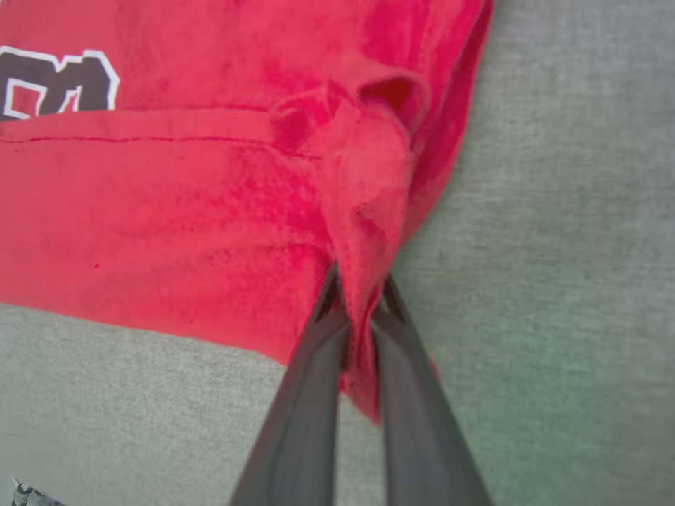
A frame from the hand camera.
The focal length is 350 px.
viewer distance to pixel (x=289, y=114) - 0.10 m.
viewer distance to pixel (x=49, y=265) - 0.14 m.
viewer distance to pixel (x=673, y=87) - 0.08 m.
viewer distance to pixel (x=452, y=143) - 0.10 m.
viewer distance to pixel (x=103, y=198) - 0.13 m.
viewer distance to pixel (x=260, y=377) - 0.12 m.
